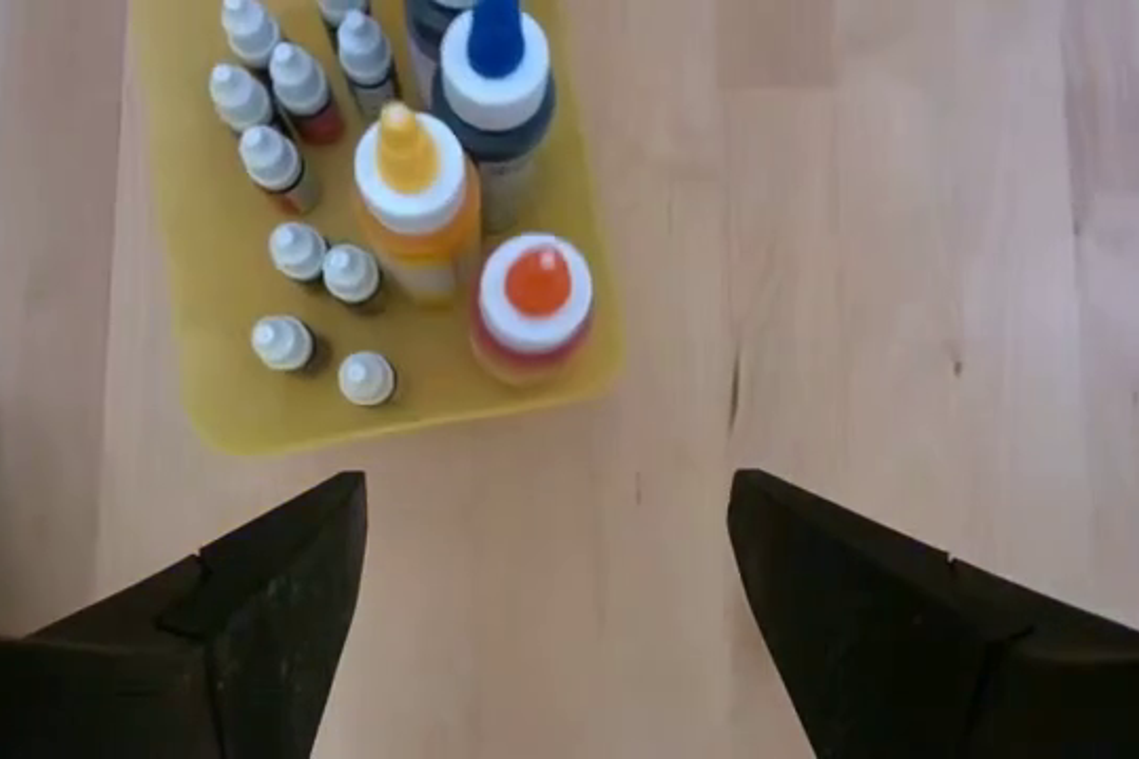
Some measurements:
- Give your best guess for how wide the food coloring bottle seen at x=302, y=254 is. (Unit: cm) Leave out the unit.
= 1.7
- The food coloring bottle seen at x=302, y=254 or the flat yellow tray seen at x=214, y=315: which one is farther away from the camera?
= flat yellow tray
